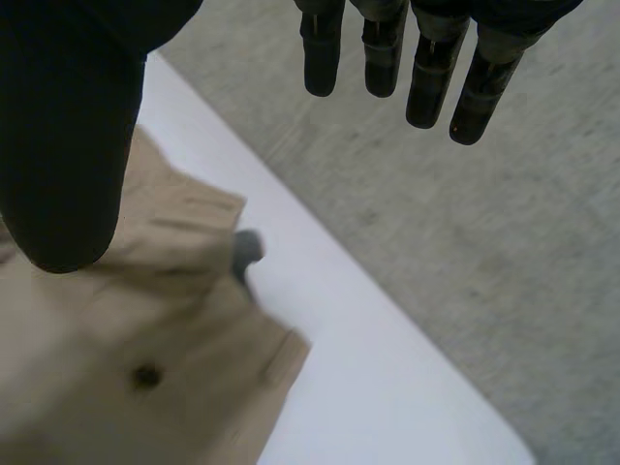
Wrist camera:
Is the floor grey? Yes, the floor is grey.
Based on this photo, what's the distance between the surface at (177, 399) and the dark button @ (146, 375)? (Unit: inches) 1.0
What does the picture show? Black robot fingers are above a tan garment with a dark button, lying on a white surface over a grey floor.
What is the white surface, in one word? Table
